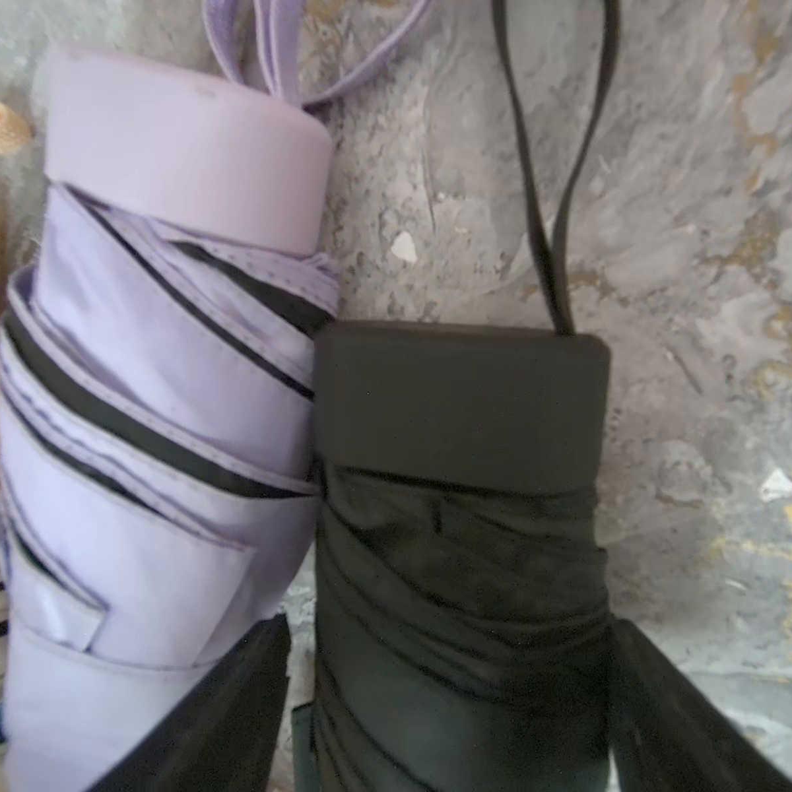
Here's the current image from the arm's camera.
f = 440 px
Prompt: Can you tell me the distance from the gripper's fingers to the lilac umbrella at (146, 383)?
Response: Approximately 7.8 centimeters.

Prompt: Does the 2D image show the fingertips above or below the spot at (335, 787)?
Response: Above.

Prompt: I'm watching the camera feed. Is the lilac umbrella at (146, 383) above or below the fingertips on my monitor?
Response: Above.

